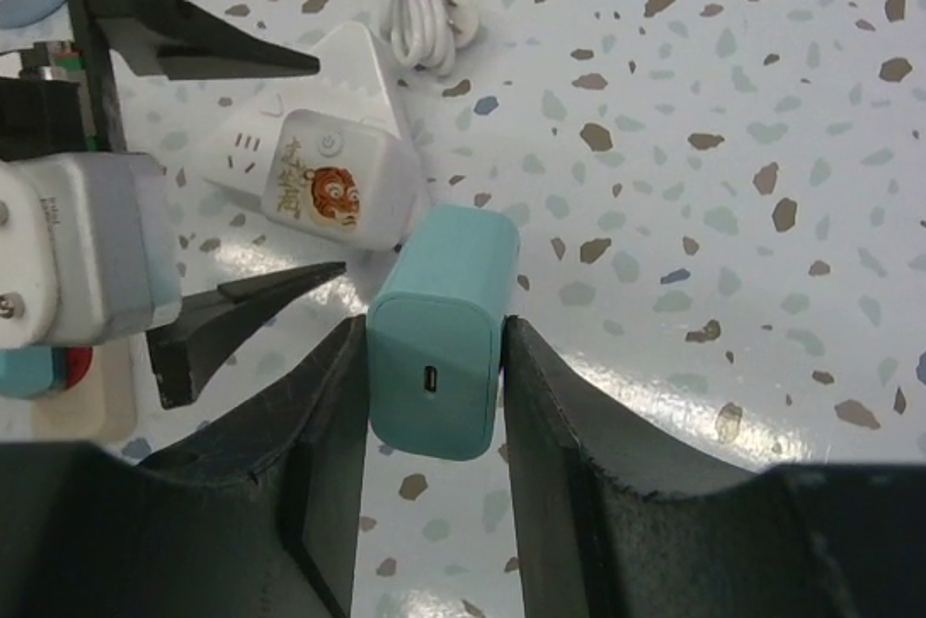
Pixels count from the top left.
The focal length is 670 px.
Approaching the beige power strip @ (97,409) to sweep it apart from the light blue plug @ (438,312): come at it from the left or right, in camera terms?
right
Which way should the beige power strip slide to reach the farther side edge of the photo, left or right?
right
Going from the bottom of the image toward the top, which do you get to later: the beige power strip or the light blue plug?
the light blue plug
If pixel rows were numbered from the bottom of the photo upward, which of the light blue plug or the beige power strip would sit on a higher-numbered row?
the light blue plug
If the camera faces along -z, as in OpenGL, which would have the larger z coordinate, the beige power strip or the light blue plug?
the light blue plug
Does the light blue plug miss out on being the less distant of it and the beige power strip from the lens?
no
